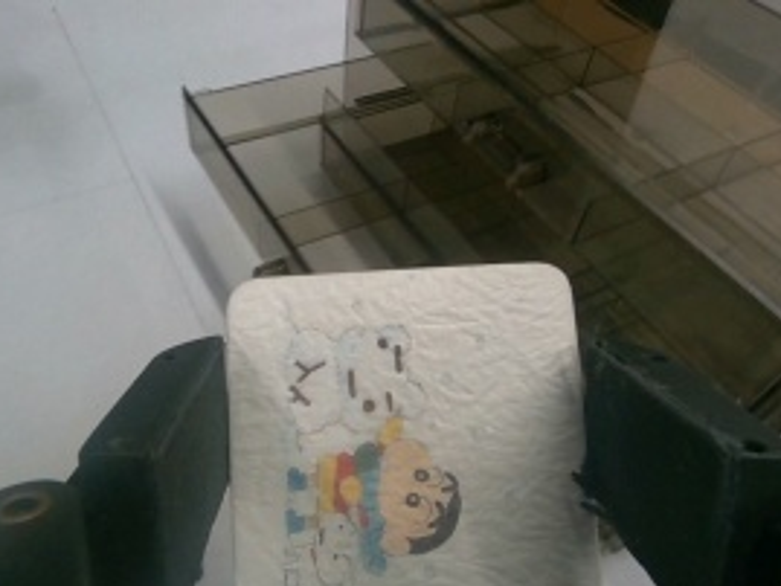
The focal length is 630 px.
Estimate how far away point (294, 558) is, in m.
0.09
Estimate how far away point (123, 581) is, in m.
0.07
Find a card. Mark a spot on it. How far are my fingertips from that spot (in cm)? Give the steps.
Where the fingertips would meet: pixel (399, 396), depth ≈ 11.2 cm
Card: pixel (405, 372), depth ≈ 8.7 cm
Forward = object depth - fingertip depth = 8.7 - 11.2 = -2.5 cm
Right of the fingertips ≈ -0.1 cm
Down from the fingertips ≈ -0.5 cm
Total distance = √(forward² + right² + down²) = √((-2.5)² + (-0.1)² + (-0.5)²) = 2.6 cm
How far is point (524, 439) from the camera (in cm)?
8.7
